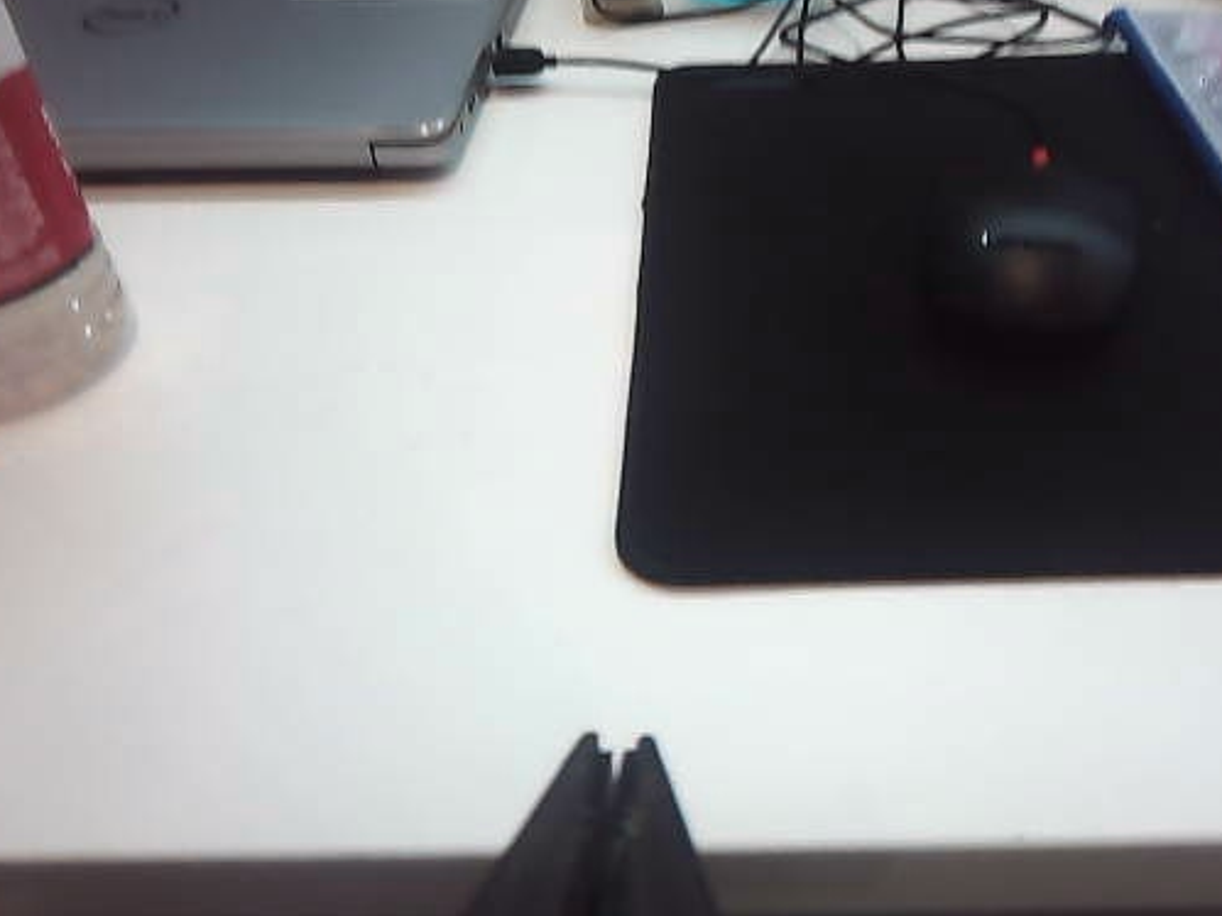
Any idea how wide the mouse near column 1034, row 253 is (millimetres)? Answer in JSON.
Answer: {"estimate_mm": 58}
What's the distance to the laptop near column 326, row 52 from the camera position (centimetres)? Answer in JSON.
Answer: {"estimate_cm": 45.4}
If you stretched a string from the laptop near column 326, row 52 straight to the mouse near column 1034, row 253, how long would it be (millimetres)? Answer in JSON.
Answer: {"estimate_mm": 301}
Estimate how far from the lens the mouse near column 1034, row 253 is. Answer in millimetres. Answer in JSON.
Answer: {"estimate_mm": 311}
